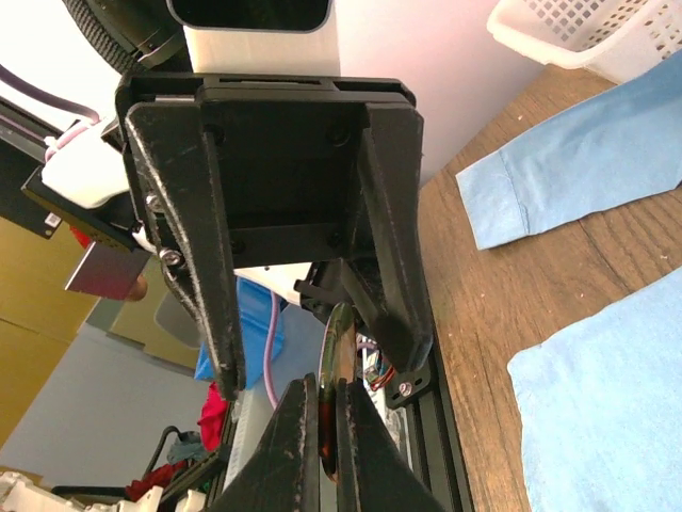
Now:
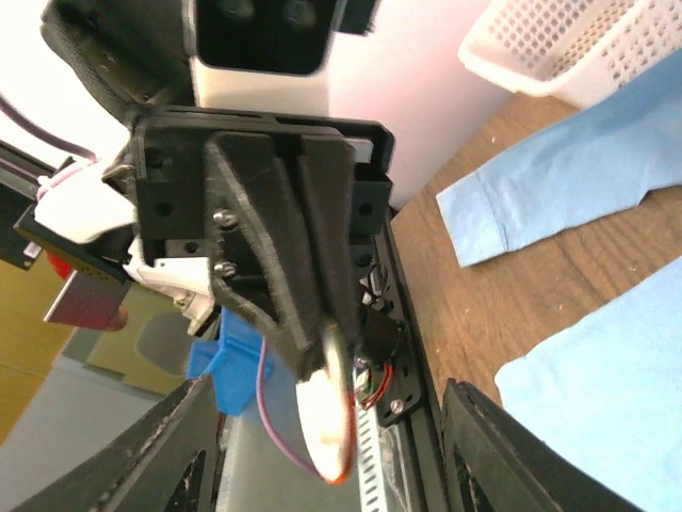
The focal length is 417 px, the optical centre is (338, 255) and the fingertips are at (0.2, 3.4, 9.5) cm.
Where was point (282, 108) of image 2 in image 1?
[282, 68]
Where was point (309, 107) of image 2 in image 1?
[314, 66]
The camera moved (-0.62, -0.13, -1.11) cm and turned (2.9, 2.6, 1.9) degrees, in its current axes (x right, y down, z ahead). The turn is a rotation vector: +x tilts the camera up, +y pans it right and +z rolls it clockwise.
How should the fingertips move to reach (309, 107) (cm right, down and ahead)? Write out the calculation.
Same point in image 1: (314, 66)
Lens distortion: small
Corrected for the turn = (314, 66) rotated by (-2.9, -2.6, -1.9) degrees = (290, 91)
Parallax in x = 290 - 309 = -19 px
Pixels from centre = 290 - 338 = -48 px
Depth = (focal length * move right - pixels from centre * move ahead) / parallax = (417 * (-0.62) - (-48) * (-1.11)) / (-19) = (-258.54 - 53.28) / (-19) = -311.82 / (-19) = 16.4 cm
Right of the camera = (x - centre x) * depth / focal length = (309 - 338) * 16.4 / 417 = -1.1 cm
Down from the camera = (y - centre y) * depth / focal length = (107 - 255) * 16.4 / 417 = -5.8 cm
Offset = (right, down, depth) - fingertips = (-1.1, -5.8, 16.4) - (0.2, 3.4, 9.5) = (-1.3, -9.2, 6.9) cm
Between the fingers? no
